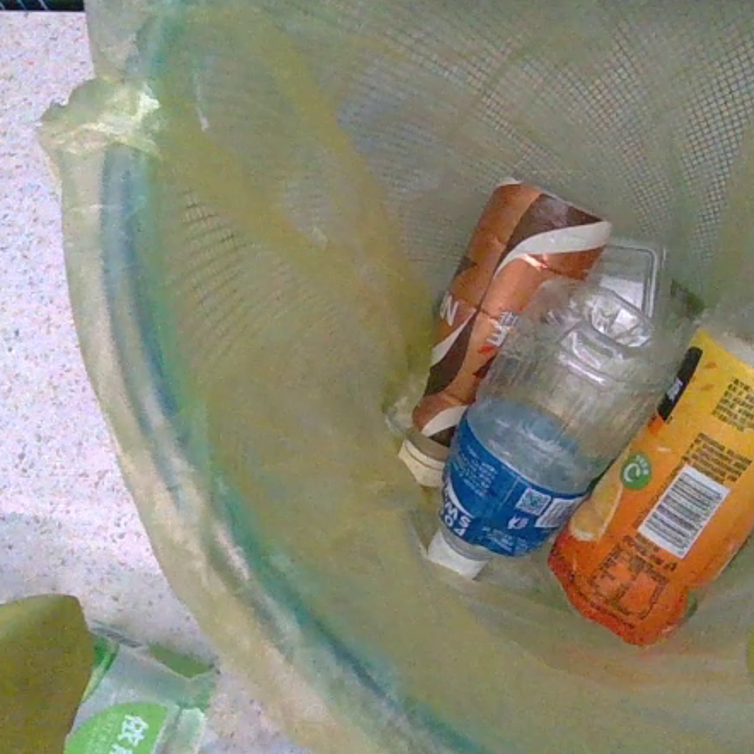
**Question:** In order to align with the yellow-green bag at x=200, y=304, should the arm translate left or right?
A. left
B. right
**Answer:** A

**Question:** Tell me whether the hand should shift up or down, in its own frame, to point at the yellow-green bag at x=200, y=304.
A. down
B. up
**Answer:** B

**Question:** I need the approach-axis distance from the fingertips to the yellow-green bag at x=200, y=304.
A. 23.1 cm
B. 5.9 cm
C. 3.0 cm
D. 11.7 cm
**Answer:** B

